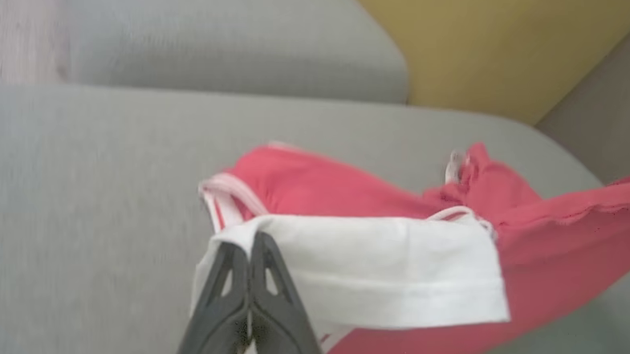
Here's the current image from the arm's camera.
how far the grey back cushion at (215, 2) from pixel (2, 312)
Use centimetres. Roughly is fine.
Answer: About 54 centimetres.
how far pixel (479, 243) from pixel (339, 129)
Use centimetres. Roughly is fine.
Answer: About 30 centimetres.
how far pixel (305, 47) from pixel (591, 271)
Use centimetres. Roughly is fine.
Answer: About 50 centimetres.
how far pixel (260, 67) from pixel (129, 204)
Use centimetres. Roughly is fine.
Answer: About 39 centimetres.
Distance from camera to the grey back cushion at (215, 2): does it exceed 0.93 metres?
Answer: No.
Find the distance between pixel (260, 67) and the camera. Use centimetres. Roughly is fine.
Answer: About 59 centimetres.
